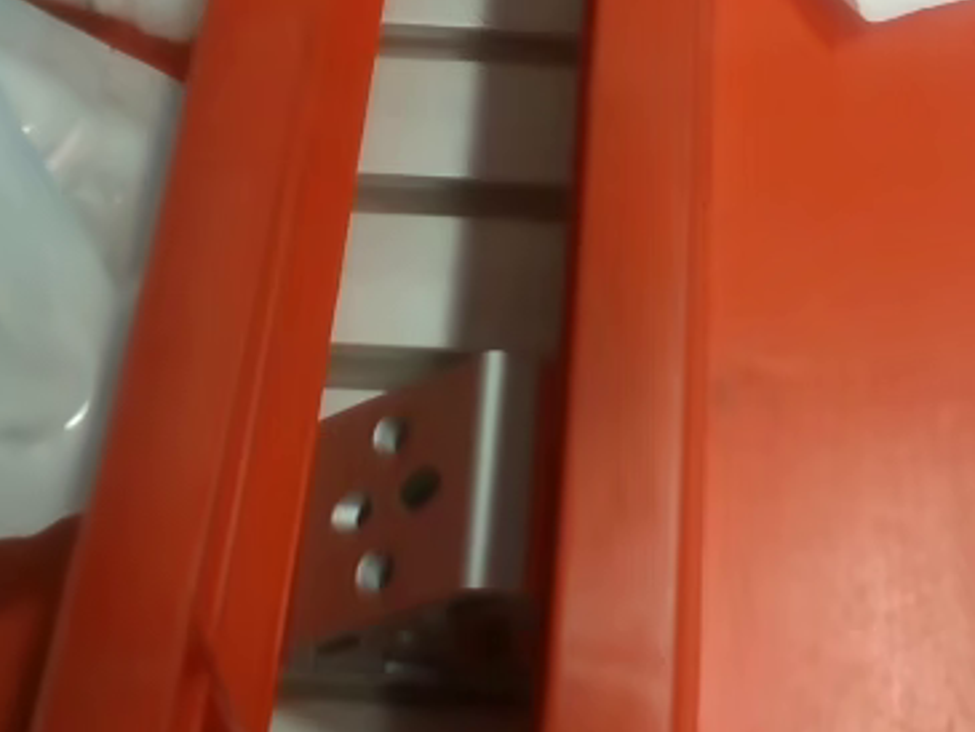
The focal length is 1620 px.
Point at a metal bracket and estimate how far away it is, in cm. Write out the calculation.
Pixel: (412, 573)
Opposite edges: (408, 667), (419, 382)
Size in pixels = √((419 - 408)² + (667 - 382)²) = 285 px
Physical size ≈ 4.6 cm
Distance = focal length × physical size / size in pixels = 1620 × 4.6 / 285 = 26.1 cm
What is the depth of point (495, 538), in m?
0.241
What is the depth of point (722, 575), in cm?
27.8
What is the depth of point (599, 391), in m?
0.211
